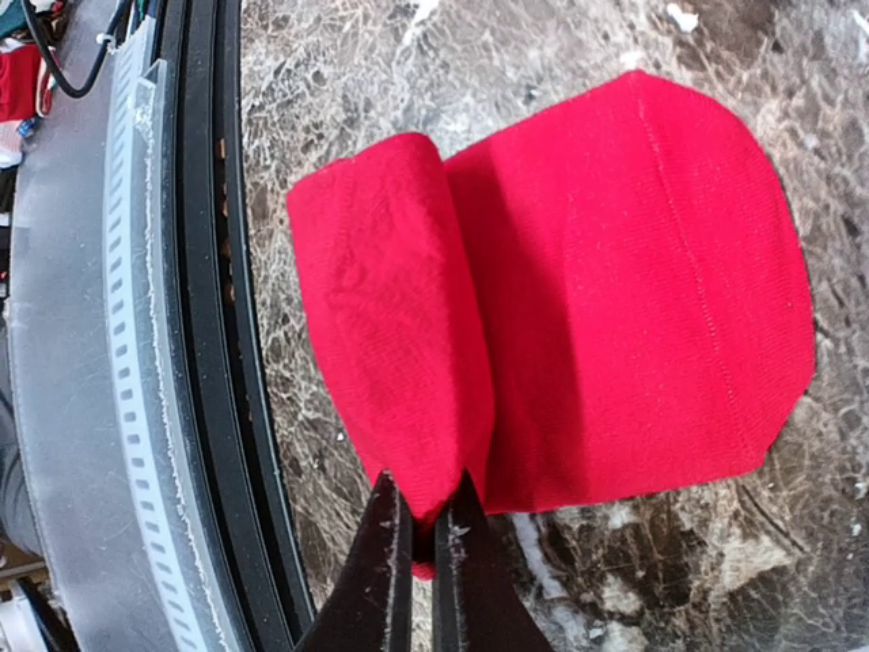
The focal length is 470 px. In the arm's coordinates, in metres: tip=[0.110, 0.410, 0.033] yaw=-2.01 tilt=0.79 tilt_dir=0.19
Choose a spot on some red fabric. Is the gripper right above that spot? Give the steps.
Red fabric: at (634, 285)
Spot straight below the gripper: (480, 462)
Gap right in the image: about 0.034 m
Gap up in the image: about 0.037 m
Image right, in the arm's axes = (cos(yaw), sin(yaw)) = (cos(-2.01), sin(-2.01)) = (-0.425, -0.905)
Image up, in the arm's axes = (-sin(yaw), cos(yaw)) = (0.905, -0.425)
Move = gap right * image right + gap up * image up = 0.034 * (-0.425, -0.905) + 0.037 * (0.905, -0.425) = (0.019, -0.046) m
Goal = tip + move = (0.110, 0.410) + (0.019, -0.046) = (0.129, 0.364) m
Length of the move = sqrt(0.019^2 + (-0.046)^2) = 0.050 m
Lined up (within 0.02 m)? 0.050 >= 0.02, so no
